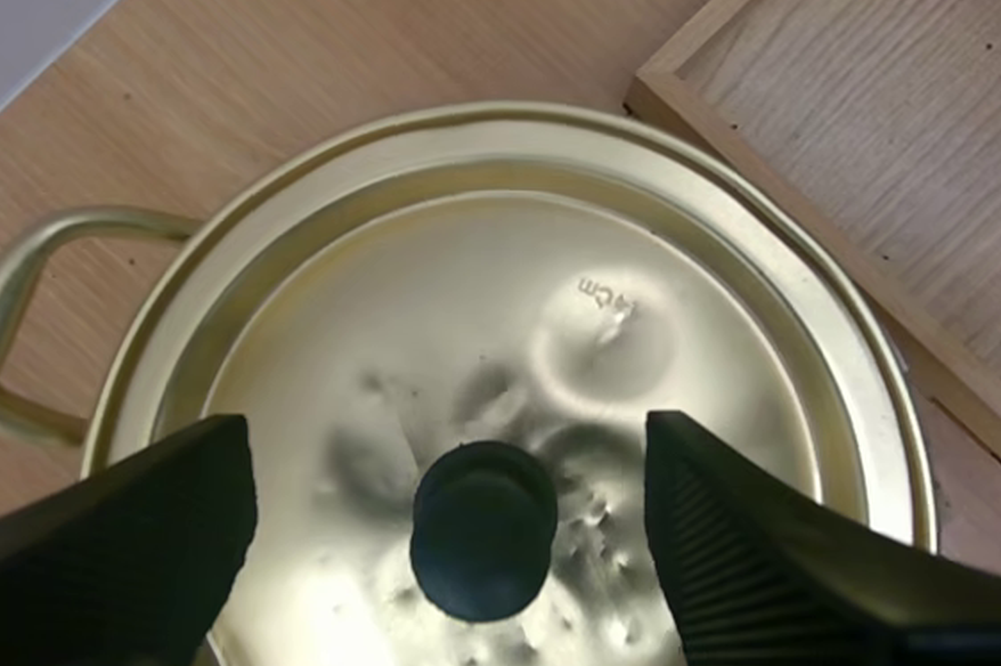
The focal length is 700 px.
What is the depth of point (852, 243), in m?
0.192
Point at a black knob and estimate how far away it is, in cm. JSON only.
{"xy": [483, 506], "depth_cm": 11.2}
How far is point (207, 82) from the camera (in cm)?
22.6
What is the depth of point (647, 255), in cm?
14.7
